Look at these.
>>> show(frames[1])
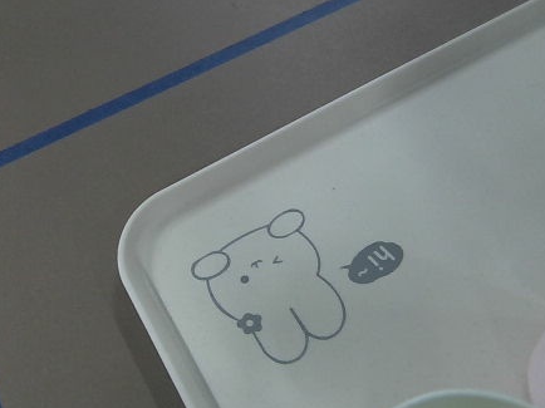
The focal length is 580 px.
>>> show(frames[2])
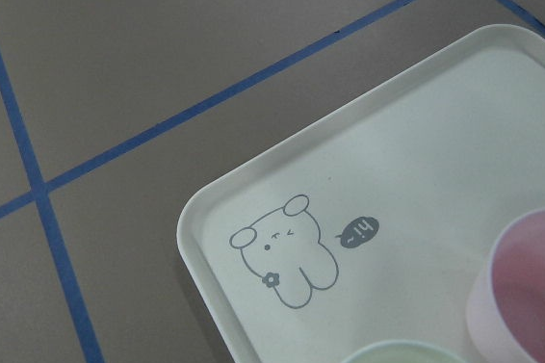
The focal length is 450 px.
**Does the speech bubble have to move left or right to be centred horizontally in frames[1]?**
left

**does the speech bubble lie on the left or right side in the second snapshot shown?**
right

